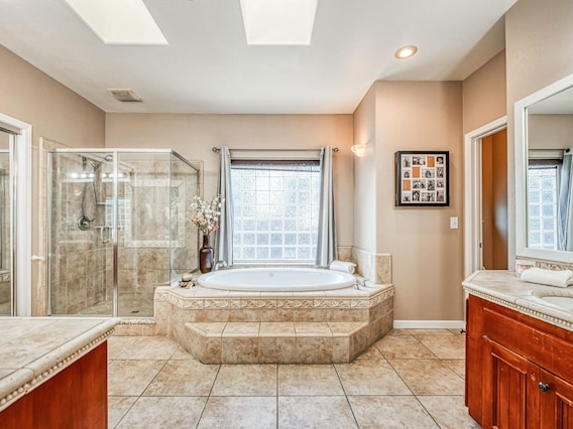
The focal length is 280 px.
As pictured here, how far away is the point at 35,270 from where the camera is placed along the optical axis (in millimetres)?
2790

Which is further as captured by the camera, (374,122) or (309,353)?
(374,122)

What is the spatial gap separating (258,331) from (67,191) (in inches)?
103

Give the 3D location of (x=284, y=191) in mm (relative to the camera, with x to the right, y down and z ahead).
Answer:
(-10, -308, 3805)

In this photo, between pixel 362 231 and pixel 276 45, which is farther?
pixel 362 231

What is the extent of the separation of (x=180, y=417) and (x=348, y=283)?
5.64 feet

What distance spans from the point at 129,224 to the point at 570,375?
3.92m

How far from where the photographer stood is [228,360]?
2299mm

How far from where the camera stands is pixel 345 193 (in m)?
3.72

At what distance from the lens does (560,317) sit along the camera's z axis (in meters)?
0.98

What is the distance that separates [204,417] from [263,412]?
36cm

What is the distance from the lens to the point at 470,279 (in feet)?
5.13

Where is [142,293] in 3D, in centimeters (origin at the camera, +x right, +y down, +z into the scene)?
(-173, 96, 349)

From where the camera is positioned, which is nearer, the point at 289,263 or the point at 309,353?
the point at 309,353

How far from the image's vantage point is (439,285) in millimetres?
2824

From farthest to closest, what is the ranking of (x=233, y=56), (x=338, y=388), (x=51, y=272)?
(x=51, y=272)
(x=233, y=56)
(x=338, y=388)

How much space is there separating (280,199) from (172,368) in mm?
2251

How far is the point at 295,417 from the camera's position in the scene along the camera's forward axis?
1698 mm

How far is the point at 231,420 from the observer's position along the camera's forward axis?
1692 millimetres

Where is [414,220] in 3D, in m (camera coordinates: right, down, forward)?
(1.33, 0.06, 2.83)

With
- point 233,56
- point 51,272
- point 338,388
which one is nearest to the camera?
point 338,388

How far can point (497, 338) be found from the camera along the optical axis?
132cm

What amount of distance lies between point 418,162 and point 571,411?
7.34ft
